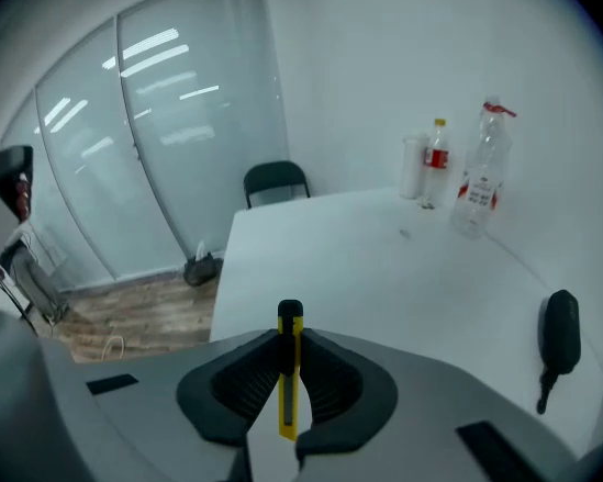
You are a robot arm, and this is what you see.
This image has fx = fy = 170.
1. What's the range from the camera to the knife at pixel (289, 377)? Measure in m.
0.092 meters
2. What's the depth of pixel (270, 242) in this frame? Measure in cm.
34.6 centimeters
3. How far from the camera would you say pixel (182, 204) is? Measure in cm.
115.9 centimeters
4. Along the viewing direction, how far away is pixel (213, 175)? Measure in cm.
111.4 centimeters
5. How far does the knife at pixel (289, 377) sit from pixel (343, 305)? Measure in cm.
13.7 centimeters
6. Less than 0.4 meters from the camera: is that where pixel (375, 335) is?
yes
